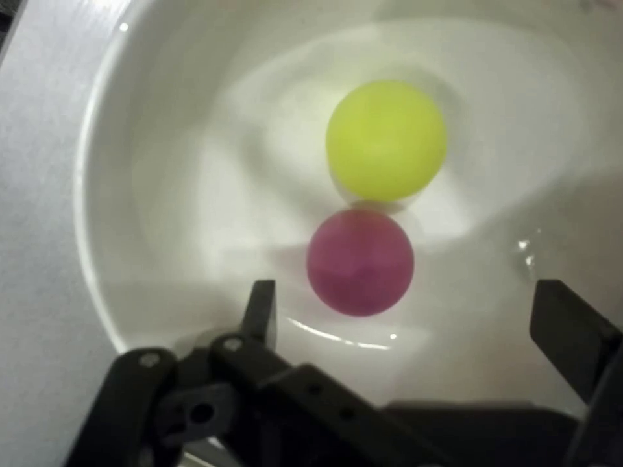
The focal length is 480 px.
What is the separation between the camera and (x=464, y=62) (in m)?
0.16

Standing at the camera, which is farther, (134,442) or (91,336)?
(91,336)

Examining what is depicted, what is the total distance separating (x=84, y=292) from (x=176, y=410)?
12.9 centimetres

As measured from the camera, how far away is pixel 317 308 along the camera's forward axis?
19.1 centimetres

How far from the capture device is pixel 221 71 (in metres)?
0.15

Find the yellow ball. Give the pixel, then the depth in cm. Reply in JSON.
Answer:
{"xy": [387, 141], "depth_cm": 14.3}

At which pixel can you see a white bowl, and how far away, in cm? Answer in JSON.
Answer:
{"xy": [165, 163], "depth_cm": 14.8}

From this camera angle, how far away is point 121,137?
124 millimetres

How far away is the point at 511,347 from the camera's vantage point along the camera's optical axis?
177mm

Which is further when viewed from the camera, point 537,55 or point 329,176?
point 329,176

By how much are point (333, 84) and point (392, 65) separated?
0.02 m

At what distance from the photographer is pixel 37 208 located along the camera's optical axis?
0.20m

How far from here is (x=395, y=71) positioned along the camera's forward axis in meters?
0.17

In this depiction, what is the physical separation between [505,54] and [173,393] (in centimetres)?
14.2

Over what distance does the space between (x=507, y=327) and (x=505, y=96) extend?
0.09 metres

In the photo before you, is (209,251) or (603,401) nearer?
(603,401)

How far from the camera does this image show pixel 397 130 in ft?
0.47

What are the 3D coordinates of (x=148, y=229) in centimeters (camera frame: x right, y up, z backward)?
(-5.0, 0.1, -14.6)

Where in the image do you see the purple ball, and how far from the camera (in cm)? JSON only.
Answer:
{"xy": [359, 263], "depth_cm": 17.0}

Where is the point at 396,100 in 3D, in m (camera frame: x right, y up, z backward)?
(0.026, 0.041, -0.145)
